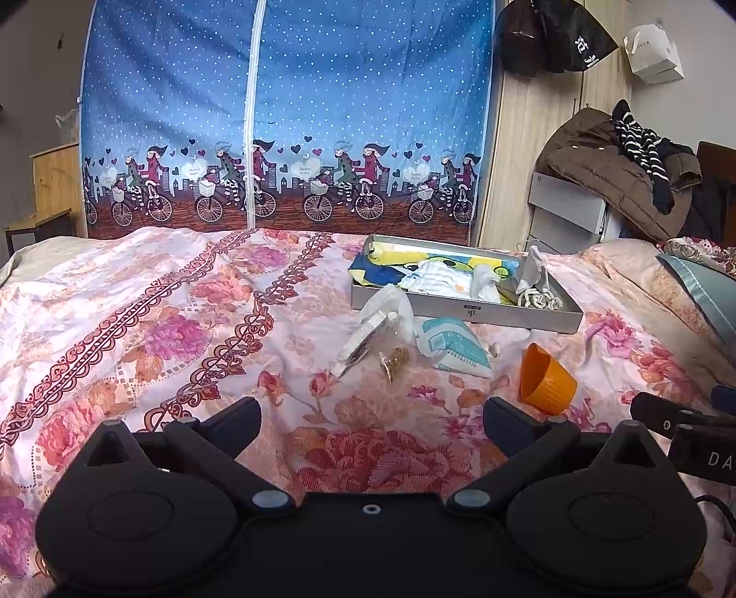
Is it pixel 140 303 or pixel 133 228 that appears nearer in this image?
pixel 140 303

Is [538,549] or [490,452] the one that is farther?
[490,452]

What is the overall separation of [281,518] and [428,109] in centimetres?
126.8

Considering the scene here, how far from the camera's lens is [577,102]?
3.383 feet

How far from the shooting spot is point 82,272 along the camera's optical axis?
477 millimetres

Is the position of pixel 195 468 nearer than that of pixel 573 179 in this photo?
Yes

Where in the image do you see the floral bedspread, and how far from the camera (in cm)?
(137,322), 37.2 cm

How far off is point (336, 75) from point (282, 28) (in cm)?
26.2

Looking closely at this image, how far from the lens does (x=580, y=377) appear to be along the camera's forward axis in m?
0.381

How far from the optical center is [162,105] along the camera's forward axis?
33.90 inches

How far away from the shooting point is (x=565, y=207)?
101.4cm

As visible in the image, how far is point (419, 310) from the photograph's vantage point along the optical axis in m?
0.477

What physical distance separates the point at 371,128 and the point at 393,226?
0.371 meters

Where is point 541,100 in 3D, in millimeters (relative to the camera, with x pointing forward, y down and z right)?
(1046, -857, 671)

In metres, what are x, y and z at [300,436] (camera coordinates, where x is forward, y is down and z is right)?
(0.272, 0.100, -0.061)

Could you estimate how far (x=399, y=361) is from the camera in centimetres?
37.1

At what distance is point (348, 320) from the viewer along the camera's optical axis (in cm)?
44.8

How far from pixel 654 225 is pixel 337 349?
97.3cm
